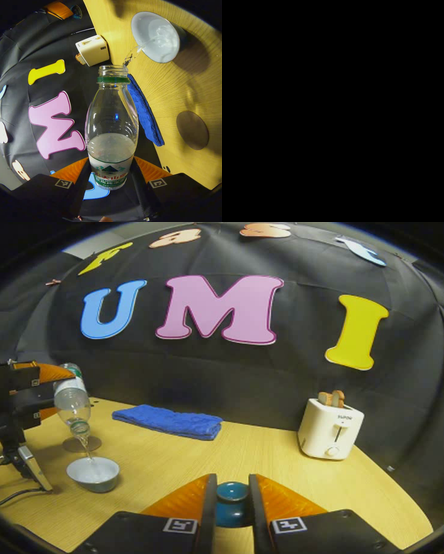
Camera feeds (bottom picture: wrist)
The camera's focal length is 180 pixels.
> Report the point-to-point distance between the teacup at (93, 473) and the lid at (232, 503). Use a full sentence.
As the crow flies, the teacup at (93, 473) to the lid at (232, 503) is 24.4 cm.
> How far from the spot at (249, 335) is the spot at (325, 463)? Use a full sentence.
The distance separating the spot at (325, 463) and the spot at (249, 335) is roughly 45.0 cm.
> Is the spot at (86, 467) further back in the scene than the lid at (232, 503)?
yes
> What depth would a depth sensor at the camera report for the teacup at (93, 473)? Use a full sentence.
Relative to the camera, the teacup at (93, 473) sits at a depth of 19.9 cm.
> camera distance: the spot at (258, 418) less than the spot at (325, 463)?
no
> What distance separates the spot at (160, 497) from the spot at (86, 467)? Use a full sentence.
distance from the spot at (160, 497) to the spot at (86, 467) is roughly 13.9 cm
